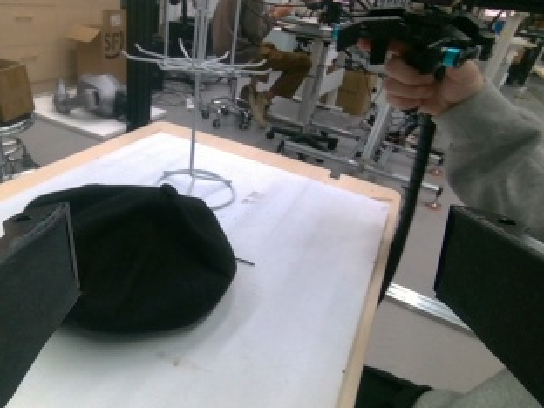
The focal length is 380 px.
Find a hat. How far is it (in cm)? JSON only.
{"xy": [145, 251], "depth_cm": 37.6}
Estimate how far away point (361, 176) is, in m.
2.47
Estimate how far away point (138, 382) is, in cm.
32.9
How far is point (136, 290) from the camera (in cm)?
35.5
